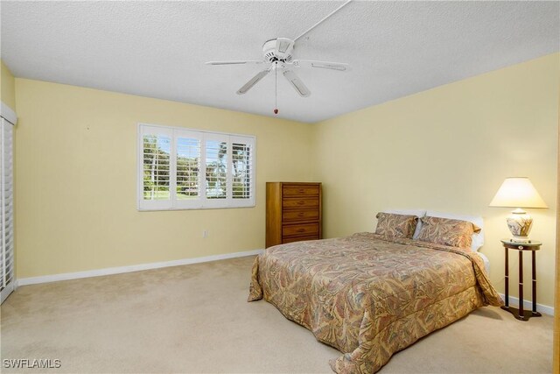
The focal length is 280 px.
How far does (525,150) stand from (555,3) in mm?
1421

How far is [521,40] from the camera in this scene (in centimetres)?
249

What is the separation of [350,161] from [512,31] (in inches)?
112

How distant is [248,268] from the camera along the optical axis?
4.29 m

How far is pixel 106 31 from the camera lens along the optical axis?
7.84 feet

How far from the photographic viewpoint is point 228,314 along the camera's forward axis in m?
2.71

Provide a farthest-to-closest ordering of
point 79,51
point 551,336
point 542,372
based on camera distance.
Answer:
1. point 79,51
2. point 551,336
3. point 542,372

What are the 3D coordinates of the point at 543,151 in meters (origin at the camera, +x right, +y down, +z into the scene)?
(2.63, -0.35, 2.79)

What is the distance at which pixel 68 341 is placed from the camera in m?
2.23

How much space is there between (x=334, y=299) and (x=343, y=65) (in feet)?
6.08

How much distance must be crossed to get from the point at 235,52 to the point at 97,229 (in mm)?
3068

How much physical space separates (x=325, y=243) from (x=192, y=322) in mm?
1636

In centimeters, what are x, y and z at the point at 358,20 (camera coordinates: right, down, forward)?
(62, -132, 222)

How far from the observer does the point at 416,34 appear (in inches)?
94.8

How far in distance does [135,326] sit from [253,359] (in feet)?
3.91

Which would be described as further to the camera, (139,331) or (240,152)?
(240,152)

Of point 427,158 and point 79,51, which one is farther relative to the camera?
point 427,158

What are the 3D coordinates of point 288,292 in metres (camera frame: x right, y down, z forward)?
(0.08, 0.98, 2.58)

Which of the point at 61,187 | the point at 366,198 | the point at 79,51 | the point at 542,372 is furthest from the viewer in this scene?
the point at 366,198

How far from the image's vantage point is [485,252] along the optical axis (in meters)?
3.24

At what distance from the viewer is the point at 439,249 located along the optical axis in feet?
9.67

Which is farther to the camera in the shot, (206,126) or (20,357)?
(206,126)

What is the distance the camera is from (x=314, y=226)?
517cm
